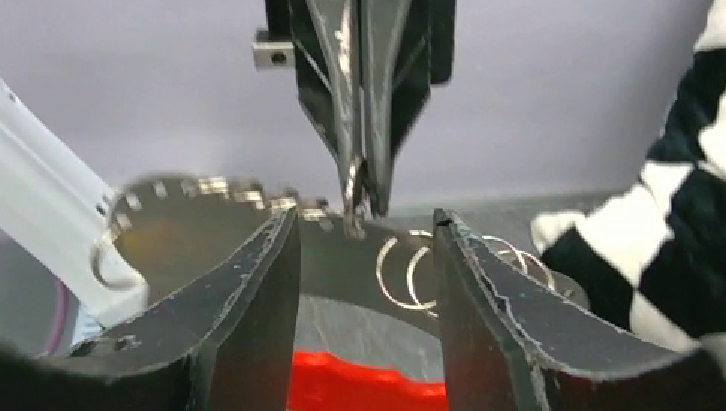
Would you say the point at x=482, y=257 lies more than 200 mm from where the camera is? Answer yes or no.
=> No
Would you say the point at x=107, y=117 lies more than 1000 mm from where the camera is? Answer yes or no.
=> No
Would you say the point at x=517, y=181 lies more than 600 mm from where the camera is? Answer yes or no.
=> Yes
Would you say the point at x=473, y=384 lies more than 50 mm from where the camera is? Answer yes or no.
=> Yes
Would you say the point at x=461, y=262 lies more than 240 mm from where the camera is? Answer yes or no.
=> No
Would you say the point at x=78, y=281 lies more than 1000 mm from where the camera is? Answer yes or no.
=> No
